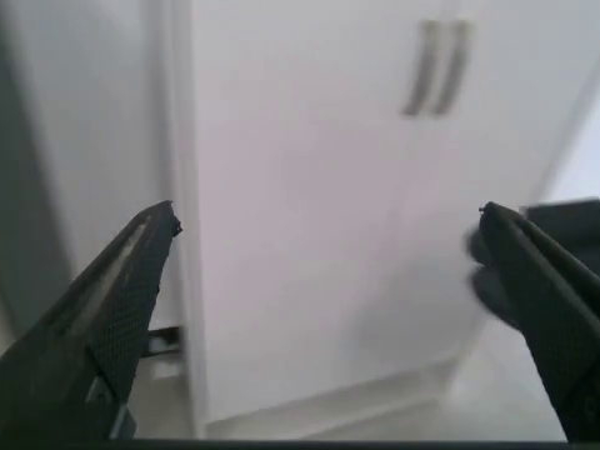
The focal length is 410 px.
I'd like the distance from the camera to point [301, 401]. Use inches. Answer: The depth is 31.4 in.
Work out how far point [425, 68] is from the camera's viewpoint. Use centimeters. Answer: Looks like 43.6 cm.
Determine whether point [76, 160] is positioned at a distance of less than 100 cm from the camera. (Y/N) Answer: Y
